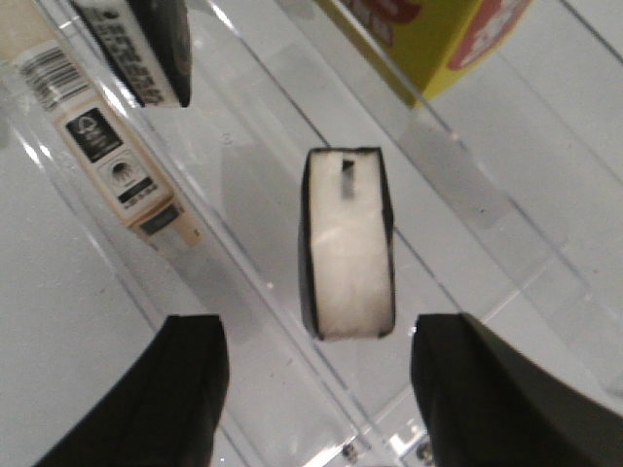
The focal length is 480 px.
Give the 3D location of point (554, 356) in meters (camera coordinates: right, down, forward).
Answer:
(0.146, 0.080, 0.287)

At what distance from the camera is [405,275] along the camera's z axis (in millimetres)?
291

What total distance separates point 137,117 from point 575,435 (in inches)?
11.10

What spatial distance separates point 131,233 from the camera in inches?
11.06

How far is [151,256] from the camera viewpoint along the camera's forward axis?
279 mm

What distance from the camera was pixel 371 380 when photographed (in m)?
0.274

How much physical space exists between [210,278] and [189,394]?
197mm

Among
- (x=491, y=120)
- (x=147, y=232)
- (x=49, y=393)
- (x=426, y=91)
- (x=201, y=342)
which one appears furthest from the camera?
(x=491, y=120)

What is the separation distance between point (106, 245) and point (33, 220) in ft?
0.146

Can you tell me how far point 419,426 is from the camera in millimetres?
271

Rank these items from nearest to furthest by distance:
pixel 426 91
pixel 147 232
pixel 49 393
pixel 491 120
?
pixel 426 91, pixel 147 232, pixel 49 393, pixel 491 120

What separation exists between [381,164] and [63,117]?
141mm

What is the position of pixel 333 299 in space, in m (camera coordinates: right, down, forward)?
(0.007, 0.021, 0.134)

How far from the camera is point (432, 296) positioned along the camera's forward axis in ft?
0.949

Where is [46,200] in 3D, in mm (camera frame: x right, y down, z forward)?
(-153, -12, 282)

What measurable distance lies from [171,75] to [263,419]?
18.4 cm

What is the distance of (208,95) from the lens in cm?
30.4

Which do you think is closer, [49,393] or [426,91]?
[426,91]

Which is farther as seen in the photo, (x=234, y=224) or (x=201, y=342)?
(x=234, y=224)

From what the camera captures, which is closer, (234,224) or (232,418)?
(232,418)

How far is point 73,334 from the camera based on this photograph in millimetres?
267

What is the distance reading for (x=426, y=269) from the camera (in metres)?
0.294

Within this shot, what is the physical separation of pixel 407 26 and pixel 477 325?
84 mm
